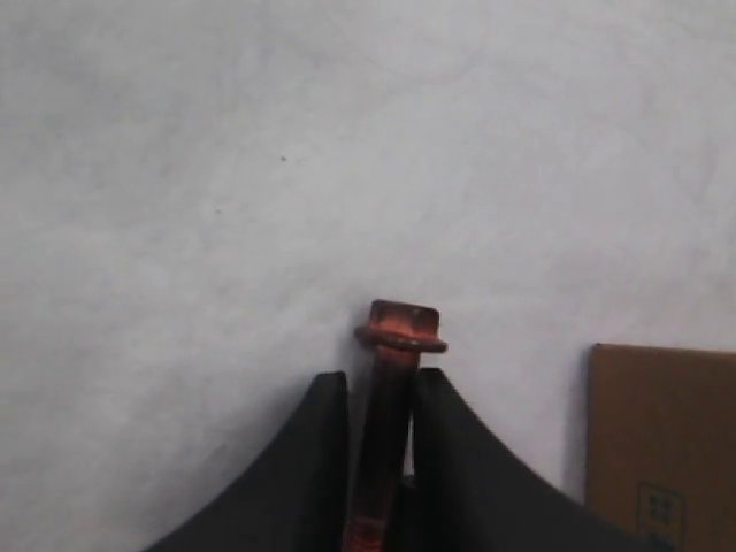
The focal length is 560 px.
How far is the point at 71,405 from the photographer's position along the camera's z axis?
105mm

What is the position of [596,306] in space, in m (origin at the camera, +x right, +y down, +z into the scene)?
(0.061, 0.015, 0.159)

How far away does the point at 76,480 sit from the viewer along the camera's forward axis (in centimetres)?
10.4

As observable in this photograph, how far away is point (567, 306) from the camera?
0.155 m

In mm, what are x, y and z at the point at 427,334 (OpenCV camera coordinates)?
(11, 17, 117)

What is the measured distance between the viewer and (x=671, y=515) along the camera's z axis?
4.98 inches

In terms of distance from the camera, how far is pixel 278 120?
0.410 feet

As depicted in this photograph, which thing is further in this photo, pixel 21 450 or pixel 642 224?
pixel 642 224

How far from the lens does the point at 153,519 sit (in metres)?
0.109

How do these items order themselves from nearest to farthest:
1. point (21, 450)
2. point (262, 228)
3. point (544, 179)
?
1. point (21, 450)
2. point (262, 228)
3. point (544, 179)

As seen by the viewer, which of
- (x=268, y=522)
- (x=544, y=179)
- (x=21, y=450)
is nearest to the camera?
(x=268, y=522)

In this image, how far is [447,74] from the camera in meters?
0.144

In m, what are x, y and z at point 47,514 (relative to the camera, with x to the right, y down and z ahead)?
(-0.059, 0.047, 0.102)

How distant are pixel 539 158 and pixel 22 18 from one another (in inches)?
4.80

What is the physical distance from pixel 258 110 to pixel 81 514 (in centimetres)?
8.6

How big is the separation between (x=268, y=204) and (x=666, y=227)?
12.2 cm

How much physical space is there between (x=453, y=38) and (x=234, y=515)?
120 millimetres

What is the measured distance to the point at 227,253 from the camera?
11.8 cm

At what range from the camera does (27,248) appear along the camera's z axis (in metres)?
0.104

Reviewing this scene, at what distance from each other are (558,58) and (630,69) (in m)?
0.028

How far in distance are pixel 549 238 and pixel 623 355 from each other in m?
0.035

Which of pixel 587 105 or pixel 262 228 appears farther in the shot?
pixel 587 105

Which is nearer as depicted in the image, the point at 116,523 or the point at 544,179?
the point at 116,523
